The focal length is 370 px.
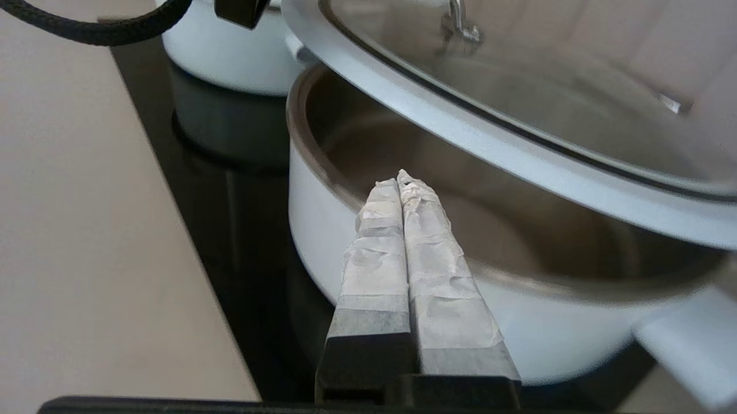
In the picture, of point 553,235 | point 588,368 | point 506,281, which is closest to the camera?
point 506,281

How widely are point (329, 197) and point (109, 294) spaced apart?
0.163 meters

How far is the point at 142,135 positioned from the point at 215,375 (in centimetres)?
27.4

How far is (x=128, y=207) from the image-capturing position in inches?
11.66

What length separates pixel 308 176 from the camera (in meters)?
0.216

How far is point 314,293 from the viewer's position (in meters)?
0.260

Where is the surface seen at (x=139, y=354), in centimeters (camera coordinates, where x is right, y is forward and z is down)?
(-13.4, 21.2, 8.5)

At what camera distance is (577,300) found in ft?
0.546

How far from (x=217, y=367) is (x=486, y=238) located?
0.779ft

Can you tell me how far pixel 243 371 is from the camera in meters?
0.213

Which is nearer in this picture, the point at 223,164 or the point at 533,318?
the point at 533,318

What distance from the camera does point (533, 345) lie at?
7.82 inches

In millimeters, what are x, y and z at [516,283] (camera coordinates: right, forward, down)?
(66, 168, 34)

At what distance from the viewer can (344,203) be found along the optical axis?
19.4cm

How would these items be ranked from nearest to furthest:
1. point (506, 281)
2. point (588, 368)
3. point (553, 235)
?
point (506, 281)
point (588, 368)
point (553, 235)

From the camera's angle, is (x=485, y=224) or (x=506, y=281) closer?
(x=506, y=281)

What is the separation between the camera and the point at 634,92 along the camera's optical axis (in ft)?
1.180

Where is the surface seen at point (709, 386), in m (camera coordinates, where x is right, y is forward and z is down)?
(0.161, 0.175, 0.085)

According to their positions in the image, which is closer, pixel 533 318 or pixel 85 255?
pixel 533 318

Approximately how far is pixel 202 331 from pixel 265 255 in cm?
7.1

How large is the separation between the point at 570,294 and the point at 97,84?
531 mm

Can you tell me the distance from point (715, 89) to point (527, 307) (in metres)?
0.337

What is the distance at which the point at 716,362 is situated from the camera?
176mm
